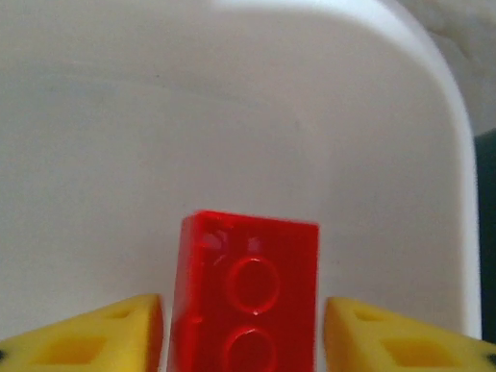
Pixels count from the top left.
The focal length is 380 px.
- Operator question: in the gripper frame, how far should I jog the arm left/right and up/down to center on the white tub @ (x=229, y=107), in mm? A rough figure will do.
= 6 to the left / 32 up
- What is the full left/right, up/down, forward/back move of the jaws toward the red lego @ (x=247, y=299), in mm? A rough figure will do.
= 1 to the right / 15 up / 10 back
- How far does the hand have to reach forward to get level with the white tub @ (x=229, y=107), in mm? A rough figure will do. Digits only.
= 75
